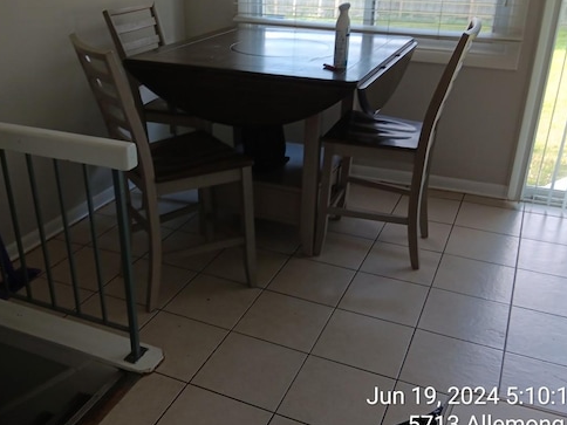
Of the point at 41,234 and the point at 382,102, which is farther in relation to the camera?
the point at 382,102

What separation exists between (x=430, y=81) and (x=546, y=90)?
1.82ft

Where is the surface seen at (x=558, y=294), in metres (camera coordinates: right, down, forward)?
(1.08, 0.32, 2.38)

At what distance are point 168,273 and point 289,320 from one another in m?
0.60

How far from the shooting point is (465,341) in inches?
82.3

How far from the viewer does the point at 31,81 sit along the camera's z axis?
8.08 ft

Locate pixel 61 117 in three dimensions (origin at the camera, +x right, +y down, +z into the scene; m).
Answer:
(-1.02, -0.43, 2.68)

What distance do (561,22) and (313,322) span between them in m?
1.83

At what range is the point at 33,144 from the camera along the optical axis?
1720mm

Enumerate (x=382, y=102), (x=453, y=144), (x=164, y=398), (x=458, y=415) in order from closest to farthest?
(x=458, y=415), (x=164, y=398), (x=382, y=102), (x=453, y=144)

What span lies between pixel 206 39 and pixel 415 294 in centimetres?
152

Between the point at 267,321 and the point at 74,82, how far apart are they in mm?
1457

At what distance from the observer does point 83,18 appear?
2.70 metres

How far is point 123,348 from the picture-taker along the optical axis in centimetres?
197

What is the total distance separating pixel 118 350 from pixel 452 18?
7.49ft

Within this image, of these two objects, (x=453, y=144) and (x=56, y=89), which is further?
(x=453, y=144)

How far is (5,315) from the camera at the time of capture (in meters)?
2.12

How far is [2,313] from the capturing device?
7.00 feet

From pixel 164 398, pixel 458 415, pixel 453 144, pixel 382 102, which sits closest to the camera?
pixel 458 415

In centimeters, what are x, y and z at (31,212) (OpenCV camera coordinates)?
(-111, 0, 256)

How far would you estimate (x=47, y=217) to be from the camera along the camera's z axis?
8.76 feet

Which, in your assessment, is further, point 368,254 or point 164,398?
point 368,254

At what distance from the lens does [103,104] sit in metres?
2.06
